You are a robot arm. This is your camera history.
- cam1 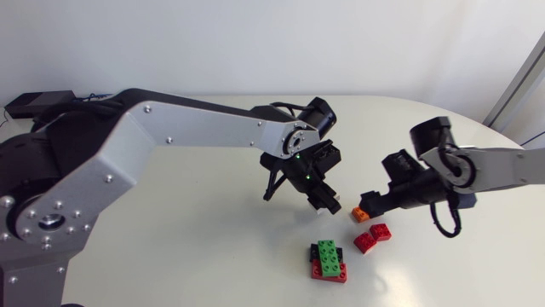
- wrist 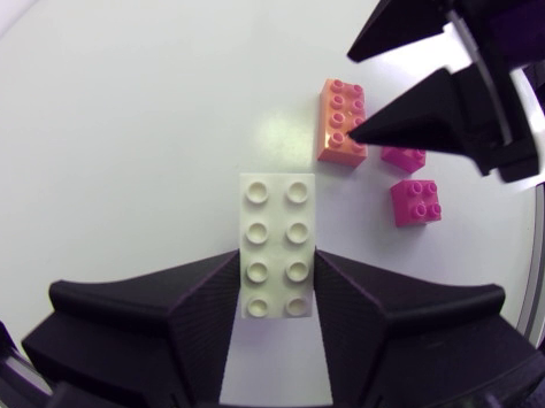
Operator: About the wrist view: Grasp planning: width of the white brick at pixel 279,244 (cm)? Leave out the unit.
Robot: 3
